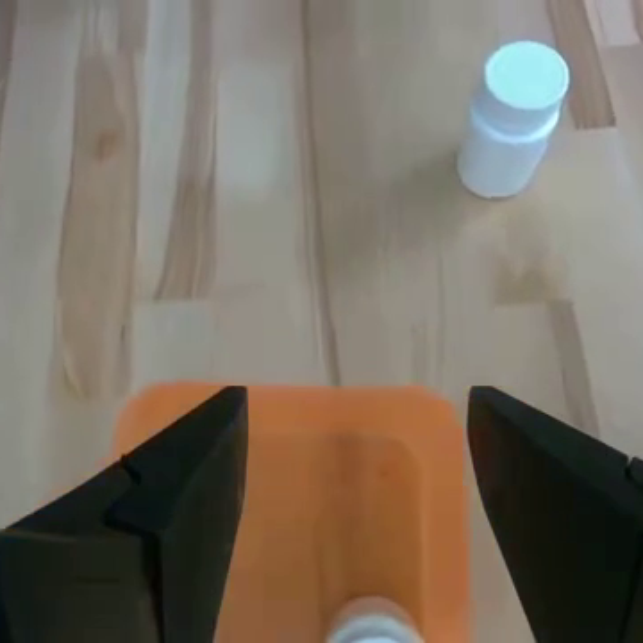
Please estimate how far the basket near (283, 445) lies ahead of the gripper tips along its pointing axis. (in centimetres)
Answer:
13.9 cm
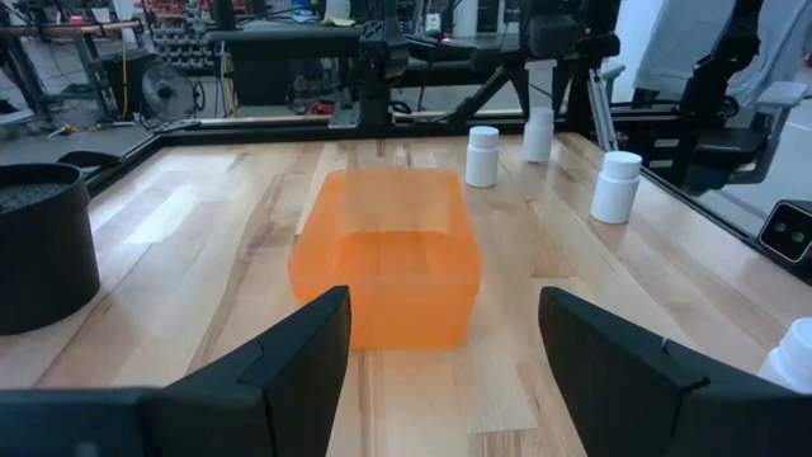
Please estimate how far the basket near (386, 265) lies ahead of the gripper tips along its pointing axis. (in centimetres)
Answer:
25.5 cm
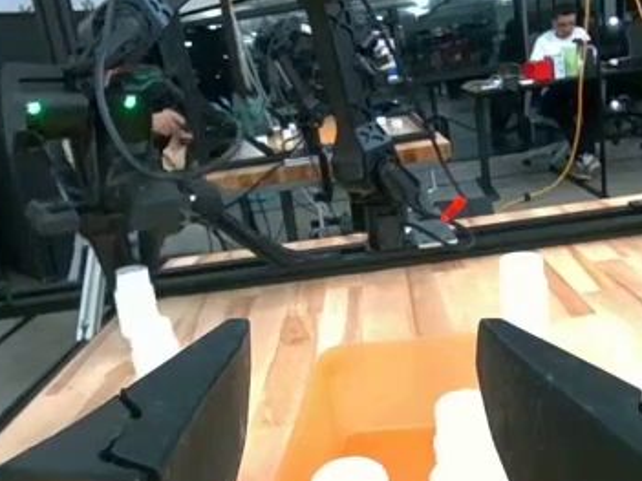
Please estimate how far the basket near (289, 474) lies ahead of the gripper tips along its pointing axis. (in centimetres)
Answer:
14.7 cm
